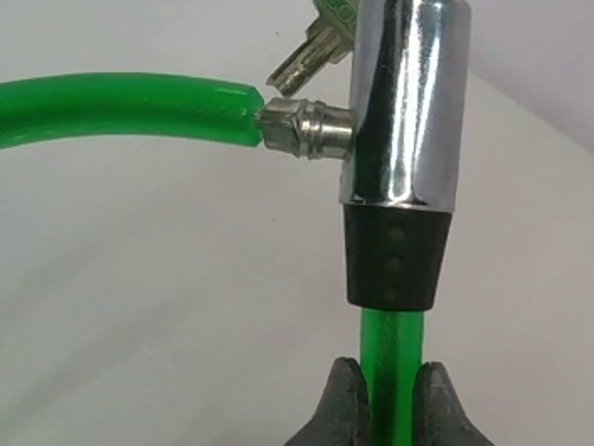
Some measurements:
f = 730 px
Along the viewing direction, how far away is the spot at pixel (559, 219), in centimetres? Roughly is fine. 50 centimetres
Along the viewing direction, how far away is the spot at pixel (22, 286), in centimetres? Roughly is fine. 35 centimetres
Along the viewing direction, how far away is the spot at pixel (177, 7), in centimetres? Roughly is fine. 56 centimetres
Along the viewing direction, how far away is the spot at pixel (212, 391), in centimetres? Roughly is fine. 33 centimetres
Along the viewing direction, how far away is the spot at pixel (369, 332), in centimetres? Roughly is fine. 14 centimetres
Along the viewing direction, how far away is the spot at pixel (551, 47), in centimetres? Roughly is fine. 58 centimetres
